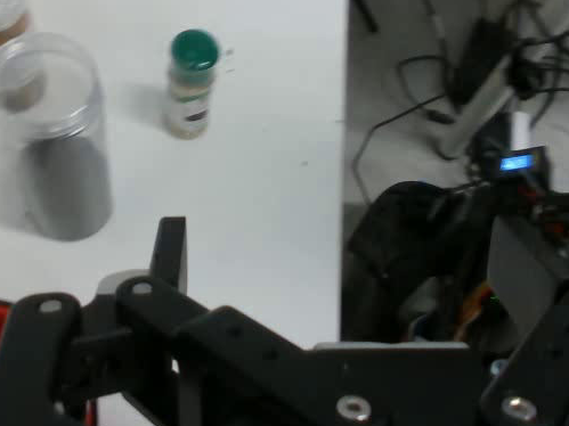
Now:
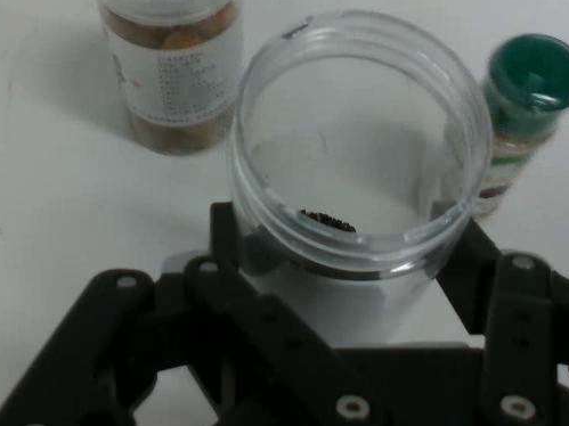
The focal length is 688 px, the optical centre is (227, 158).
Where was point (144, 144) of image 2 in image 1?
out of view
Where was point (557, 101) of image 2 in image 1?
[207, 64]
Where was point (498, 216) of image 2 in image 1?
[207, 132]
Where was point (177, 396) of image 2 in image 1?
[16, 253]
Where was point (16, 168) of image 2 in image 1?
out of view
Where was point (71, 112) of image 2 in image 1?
out of view
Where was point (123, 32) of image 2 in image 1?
out of view
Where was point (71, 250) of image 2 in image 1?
out of view
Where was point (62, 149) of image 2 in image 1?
out of view
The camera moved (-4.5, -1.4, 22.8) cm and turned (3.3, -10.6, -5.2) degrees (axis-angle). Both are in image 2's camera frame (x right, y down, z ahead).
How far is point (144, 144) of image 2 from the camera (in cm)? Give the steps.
Match in image 1: out of view, so can't triangulate
Estimated depth ≈ 36.5 cm
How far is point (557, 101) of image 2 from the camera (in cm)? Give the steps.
Match in image 1: (207, 64)
Lens distortion: small
Corrected for the turn = (207, 64) rotated by (-3.3, 10.6, 5.2) degrees = (342, 108)
Shift in x = 342 − 557 = -215 px
Pixels from centre = 342 − 227 = 115 px
Depth = (focal length × move right − pixels from centre × move ahead) ÷ shift = (688 × (-4.5) − 115 × 22.8) ÷ (-215) = (-3096 − 2622) ÷ (-215) = -5718 ÷ (-215) = 26.6 cm
